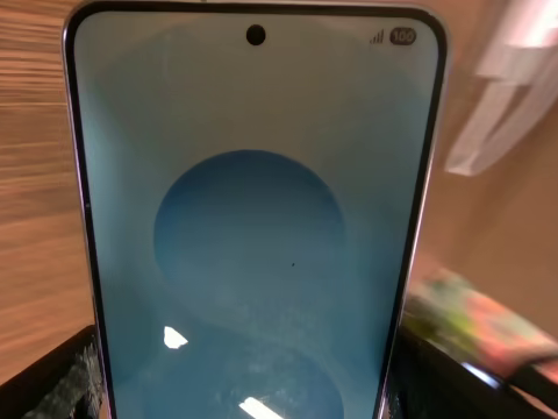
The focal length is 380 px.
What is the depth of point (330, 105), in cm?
7.1
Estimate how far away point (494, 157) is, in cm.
47.9
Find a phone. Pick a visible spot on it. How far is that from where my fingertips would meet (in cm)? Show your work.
Where the fingertips would meet: at (241, 344), depth ≈ 9.5 cm
Phone: at (256, 106), depth ≈ 7.1 cm
Forward = object depth - fingertip depth = 7.1 - 9.5 = -2.4 cm
Right of the fingertips ≈ 0.3 cm
Down from the fingertips ≈ -5.3 cm
Distance = √(forward² + right² + down²) = √((-2.4)² + 0.3² + (-5.3)²) = 5.8 cm
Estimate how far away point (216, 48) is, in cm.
6.8
